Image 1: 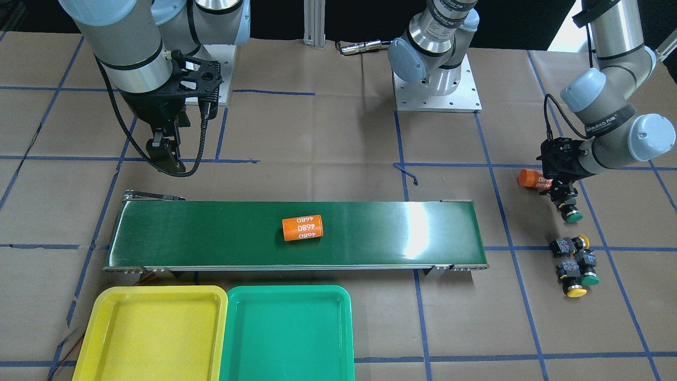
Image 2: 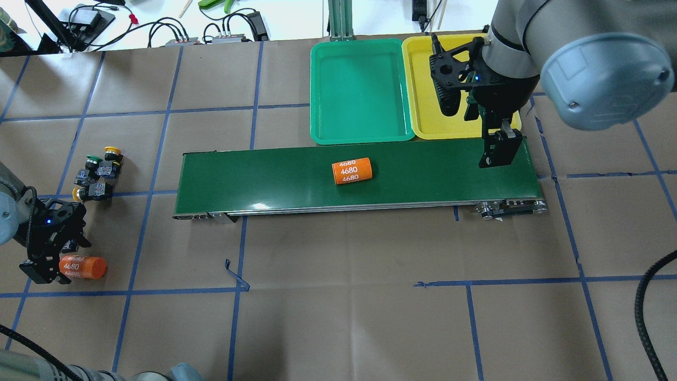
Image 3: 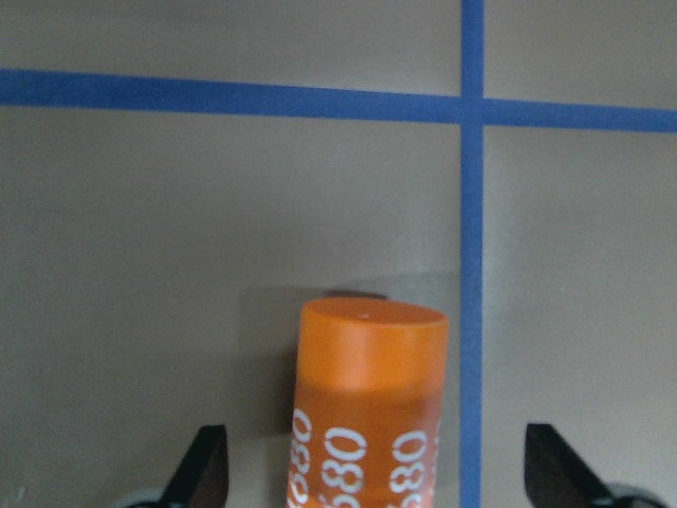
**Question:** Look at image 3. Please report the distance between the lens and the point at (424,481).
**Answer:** The estimated depth of the point at (424,481) from the camera is 151 mm.

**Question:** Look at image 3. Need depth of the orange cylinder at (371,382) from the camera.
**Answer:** Seen from the camera, the orange cylinder at (371,382) lies at a depth of 139 mm.

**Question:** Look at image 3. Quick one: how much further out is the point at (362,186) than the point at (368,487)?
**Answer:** The point at (362,186) is farther from the camera than the point at (368,487) by 33 mm.

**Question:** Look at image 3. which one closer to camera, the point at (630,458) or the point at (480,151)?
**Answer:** Of the point at (630,458) and the point at (480,151), the camera is closer to the point at (480,151).

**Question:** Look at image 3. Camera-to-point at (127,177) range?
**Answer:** The point at (127,177) sits 151 mm from the camera.

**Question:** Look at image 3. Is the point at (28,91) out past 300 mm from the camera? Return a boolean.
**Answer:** False

